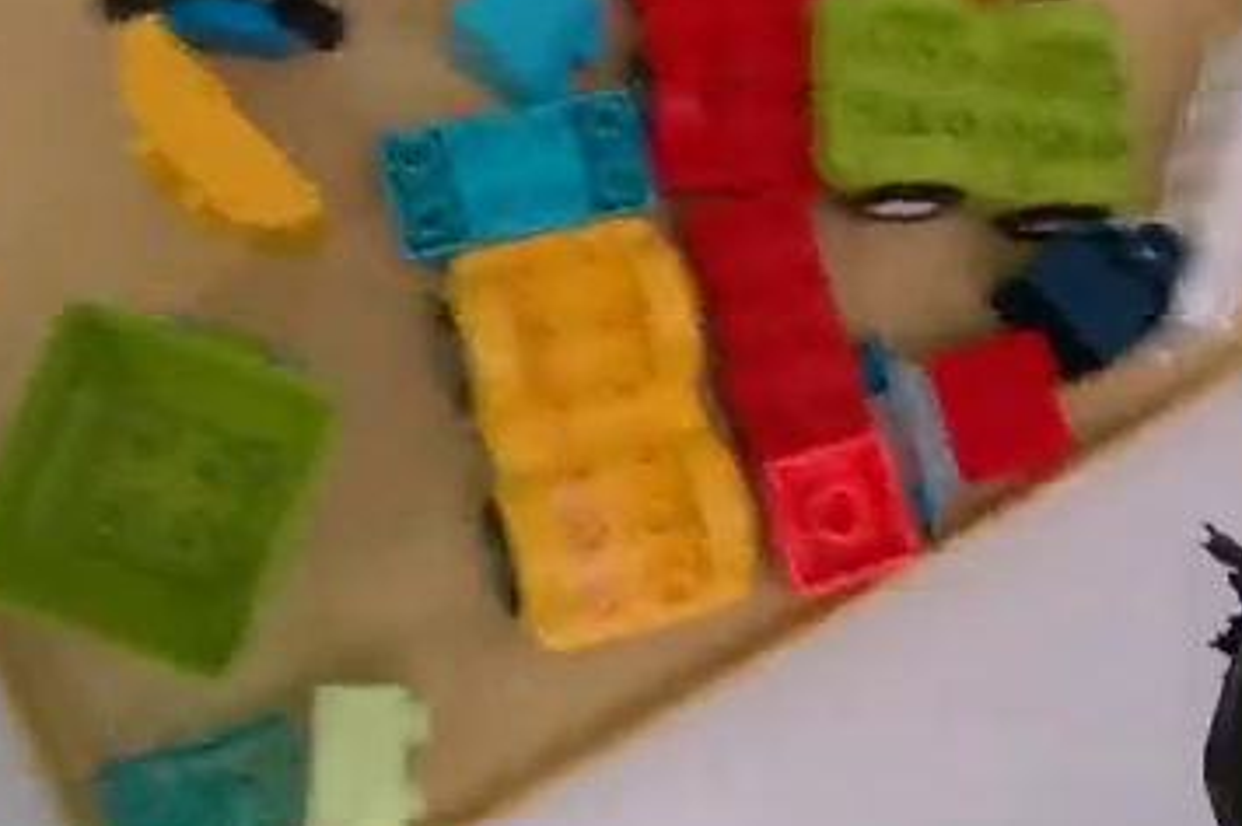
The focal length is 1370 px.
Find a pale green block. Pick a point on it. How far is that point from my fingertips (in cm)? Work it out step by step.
Where the fingertips would meet: at (547, 712), depth: about 9.5 cm
Pale green block: at (365, 729), depth: about 28.9 cm
Ahead = object depth - fingertip depth = 28.9 - 9.5 = 19.4 cm
Right of the fingertips: about -3.8 cm
Down from the fingertips: about 7.5 cm
Straight-line distance = sqrt(ahead^2 + right^2 + down^2) = sqrt(19.4^2 + (-3.8)^2 + 7.5^2) = 21.1 cm
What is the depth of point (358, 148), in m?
0.352
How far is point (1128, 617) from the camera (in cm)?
35.6
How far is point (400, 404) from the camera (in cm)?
33.8
